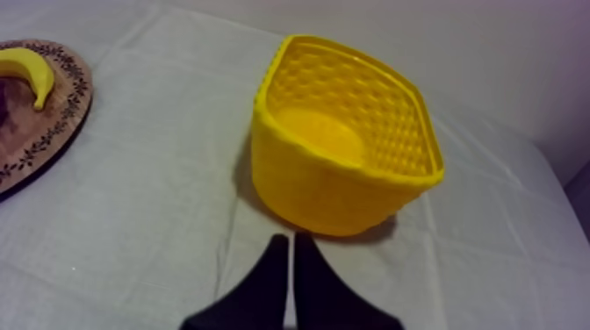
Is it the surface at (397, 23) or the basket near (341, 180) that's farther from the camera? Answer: The surface at (397, 23)
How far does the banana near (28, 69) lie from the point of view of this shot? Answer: 29.5 centimetres
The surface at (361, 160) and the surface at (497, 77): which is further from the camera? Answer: The surface at (497, 77)
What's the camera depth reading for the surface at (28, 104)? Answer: 29.6 centimetres
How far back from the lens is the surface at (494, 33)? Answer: 57.4 centimetres
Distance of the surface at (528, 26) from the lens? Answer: 55.3 centimetres
